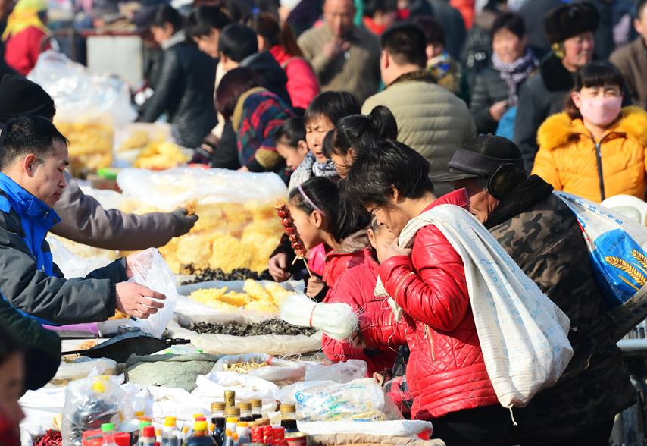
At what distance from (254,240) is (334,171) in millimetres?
1653

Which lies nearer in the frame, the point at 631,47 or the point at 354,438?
the point at 354,438

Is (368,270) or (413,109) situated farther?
(413,109)

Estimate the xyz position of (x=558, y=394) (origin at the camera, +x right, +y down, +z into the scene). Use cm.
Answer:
(89, 65, 845)

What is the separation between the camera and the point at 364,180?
781cm

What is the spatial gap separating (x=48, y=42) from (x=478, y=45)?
5.35 meters

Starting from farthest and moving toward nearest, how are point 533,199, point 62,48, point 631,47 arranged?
point 62,48, point 631,47, point 533,199

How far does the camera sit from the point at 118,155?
57.4 ft

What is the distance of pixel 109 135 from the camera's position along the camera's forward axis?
16659 millimetres

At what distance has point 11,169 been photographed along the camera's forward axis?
8.31m

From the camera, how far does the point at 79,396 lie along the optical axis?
6.98 m

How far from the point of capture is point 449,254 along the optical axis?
7.18 metres

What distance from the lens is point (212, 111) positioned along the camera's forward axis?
2035 centimetres

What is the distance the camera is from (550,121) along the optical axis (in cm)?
1294

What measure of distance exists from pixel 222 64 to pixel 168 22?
5.38 m

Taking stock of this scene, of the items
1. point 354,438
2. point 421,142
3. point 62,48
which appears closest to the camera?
point 354,438

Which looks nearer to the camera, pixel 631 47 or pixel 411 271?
pixel 411 271

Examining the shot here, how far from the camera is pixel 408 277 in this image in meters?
7.20

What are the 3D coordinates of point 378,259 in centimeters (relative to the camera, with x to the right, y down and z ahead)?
(22, 15, 904)

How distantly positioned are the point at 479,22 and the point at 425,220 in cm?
1560

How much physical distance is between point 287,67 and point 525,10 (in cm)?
717

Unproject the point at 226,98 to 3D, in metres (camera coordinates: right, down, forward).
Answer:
(-0.65, -0.84, 15.09)

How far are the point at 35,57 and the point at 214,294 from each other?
42.4ft
